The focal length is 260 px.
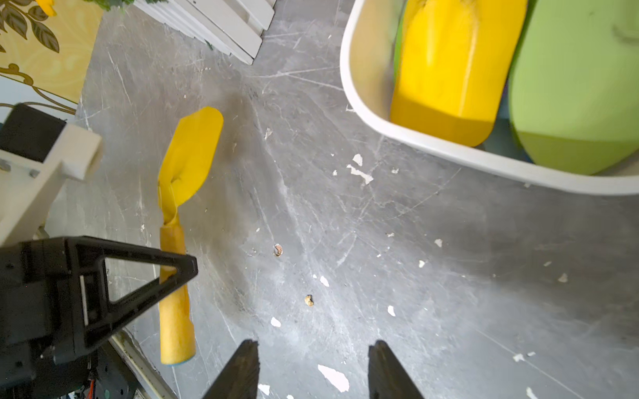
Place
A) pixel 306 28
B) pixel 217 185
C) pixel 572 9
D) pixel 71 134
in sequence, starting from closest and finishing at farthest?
pixel 572 9 → pixel 71 134 → pixel 306 28 → pixel 217 185

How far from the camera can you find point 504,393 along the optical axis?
160 mm

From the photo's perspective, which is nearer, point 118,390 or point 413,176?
point 413,176

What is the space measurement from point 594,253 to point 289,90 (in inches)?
9.35

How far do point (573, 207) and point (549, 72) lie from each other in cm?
7.5

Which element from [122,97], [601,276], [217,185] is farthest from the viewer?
[122,97]

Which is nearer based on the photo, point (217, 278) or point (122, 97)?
point (217, 278)

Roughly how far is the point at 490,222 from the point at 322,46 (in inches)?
7.39

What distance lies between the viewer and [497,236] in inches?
6.69

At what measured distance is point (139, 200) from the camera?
336 mm

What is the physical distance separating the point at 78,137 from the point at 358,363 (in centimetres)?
24.7

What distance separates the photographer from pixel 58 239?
5.80 inches

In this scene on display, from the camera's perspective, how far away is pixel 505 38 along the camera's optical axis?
5.19 inches

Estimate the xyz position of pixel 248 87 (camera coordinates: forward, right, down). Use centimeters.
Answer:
(27.2, -7.4, -10.8)

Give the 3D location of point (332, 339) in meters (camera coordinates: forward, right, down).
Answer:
(0.207, 0.010, 0.103)

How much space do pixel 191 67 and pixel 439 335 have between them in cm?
35.6

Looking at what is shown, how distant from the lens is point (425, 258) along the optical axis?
18.6 centimetres

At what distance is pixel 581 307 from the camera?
0.150 meters

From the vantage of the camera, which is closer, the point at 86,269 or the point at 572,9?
the point at 572,9

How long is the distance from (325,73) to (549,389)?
0.251m

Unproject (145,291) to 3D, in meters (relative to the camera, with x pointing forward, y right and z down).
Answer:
(0.188, -0.129, 0.064)

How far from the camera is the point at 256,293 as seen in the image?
0.795 ft

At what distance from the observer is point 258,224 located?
24.9cm
